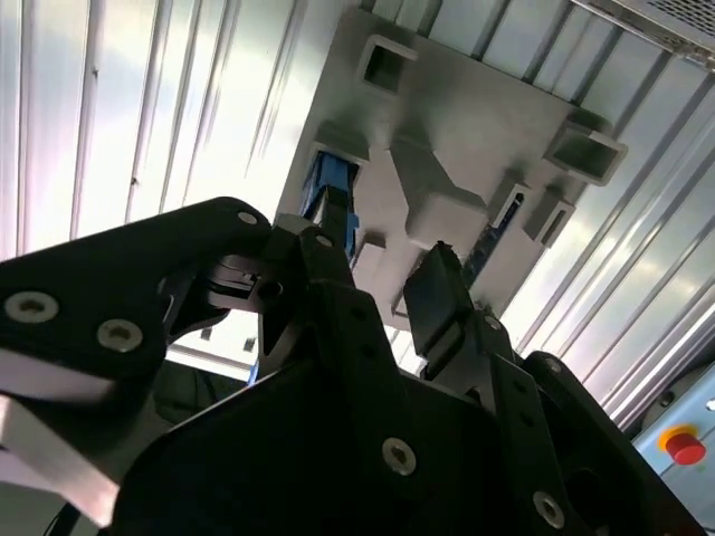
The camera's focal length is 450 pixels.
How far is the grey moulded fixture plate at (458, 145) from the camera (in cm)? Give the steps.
Real size ≈ 19.9 cm
Edges: (303, 133), (549, 246)
Size in the image = √((549 - 303)² + (246 - 133)²) = 271 px
Distance from the camera = focal length · real size / size in the image = 450 · 19.9 / 271 = 33.0 cm
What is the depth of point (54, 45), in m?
0.29
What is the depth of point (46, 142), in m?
0.32
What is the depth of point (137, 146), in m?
0.32
